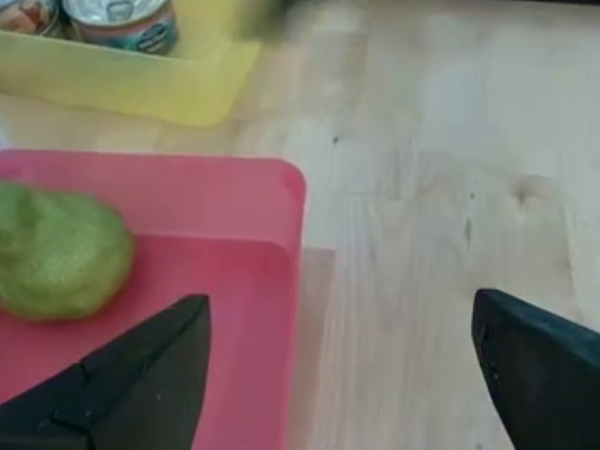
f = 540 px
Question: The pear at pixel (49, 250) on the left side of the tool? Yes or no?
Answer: Yes

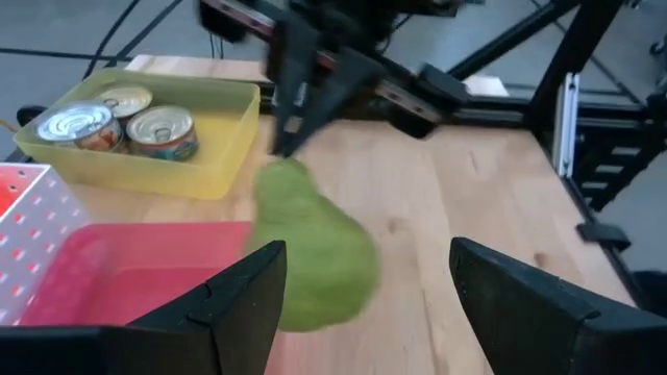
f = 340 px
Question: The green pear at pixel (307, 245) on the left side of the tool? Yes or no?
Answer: Yes

